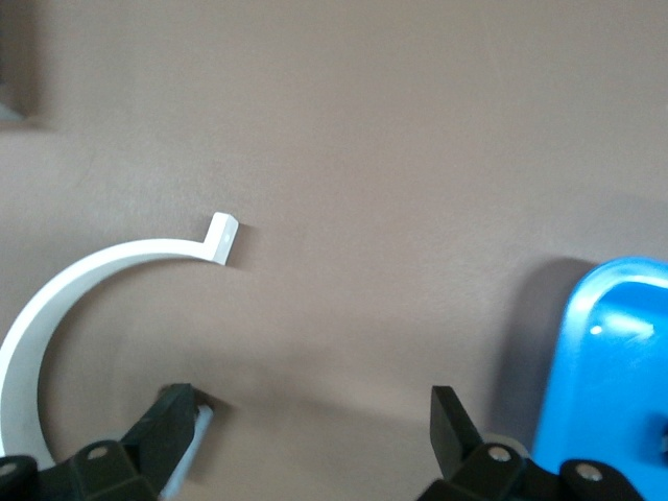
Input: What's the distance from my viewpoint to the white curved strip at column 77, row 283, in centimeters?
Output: 20.5 centimeters
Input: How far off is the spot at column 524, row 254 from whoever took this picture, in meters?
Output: 0.233 meters
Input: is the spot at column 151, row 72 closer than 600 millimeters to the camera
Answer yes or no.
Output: yes
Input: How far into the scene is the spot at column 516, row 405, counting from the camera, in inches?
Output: 9.0 inches
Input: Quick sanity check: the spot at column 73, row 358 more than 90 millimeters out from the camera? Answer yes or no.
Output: yes
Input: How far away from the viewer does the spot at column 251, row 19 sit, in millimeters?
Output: 234 millimeters
